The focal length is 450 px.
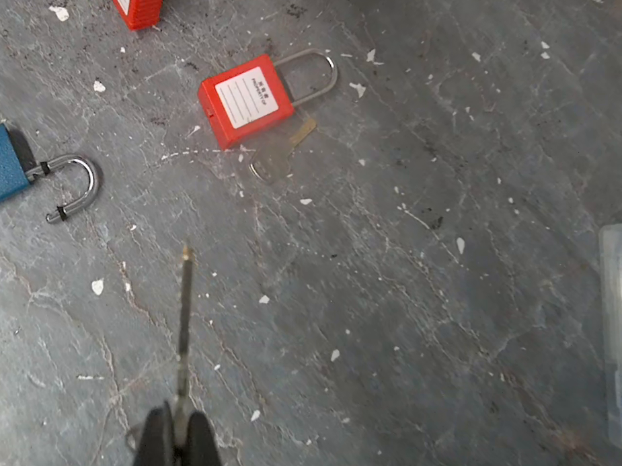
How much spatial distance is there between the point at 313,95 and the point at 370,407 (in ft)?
0.582

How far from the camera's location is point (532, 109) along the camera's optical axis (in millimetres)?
358

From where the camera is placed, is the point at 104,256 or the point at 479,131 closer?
the point at 104,256

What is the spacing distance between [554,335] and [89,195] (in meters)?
0.297

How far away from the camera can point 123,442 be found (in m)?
0.241

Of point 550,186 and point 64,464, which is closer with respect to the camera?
point 64,464

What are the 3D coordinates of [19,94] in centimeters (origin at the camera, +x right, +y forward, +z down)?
(-17.0, 22.8, -7.6)

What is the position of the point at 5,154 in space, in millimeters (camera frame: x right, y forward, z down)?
(-164, 211, -38)

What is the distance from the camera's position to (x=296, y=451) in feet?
0.912

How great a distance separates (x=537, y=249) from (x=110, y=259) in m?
0.271

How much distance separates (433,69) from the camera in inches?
13.12

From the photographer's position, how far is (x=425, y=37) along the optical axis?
0.333 meters

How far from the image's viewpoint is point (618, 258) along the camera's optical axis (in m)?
0.351

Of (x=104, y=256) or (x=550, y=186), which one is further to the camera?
(x=550, y=186)

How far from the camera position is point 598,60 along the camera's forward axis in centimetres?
38.2

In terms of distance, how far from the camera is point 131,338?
0.807ft

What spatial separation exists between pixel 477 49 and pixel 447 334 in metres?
0.181

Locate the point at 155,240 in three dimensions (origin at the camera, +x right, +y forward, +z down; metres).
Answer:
(-0.090, 0.254, 0.005)

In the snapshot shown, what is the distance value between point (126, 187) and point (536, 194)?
0.267 meters

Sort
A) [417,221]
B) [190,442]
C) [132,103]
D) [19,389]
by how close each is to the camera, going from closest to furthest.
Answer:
[190,442] → [19,389] → [132,103] → [417,221]

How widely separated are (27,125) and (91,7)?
0.270ft

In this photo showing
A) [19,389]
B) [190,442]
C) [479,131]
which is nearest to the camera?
[190,442]

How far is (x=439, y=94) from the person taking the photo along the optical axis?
33.3cm
